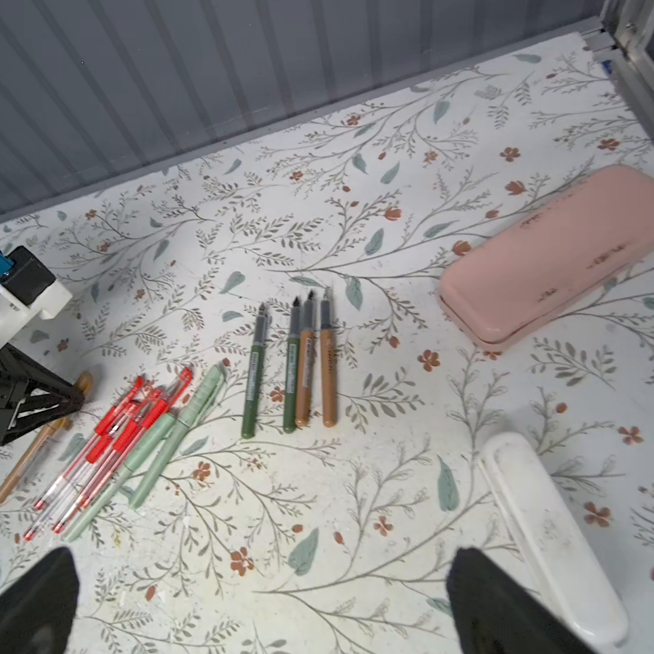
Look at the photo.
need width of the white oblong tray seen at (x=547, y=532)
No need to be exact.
I'd say 3 cm.

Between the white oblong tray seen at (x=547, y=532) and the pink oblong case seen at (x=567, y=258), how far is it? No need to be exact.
Around 18 cm.

